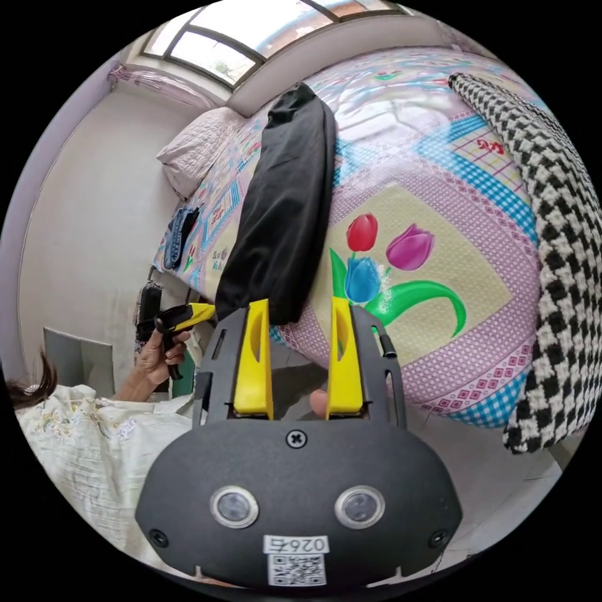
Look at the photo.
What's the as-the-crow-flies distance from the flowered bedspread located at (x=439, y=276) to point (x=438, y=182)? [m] 0.131m
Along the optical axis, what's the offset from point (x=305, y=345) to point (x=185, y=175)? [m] 1.000m
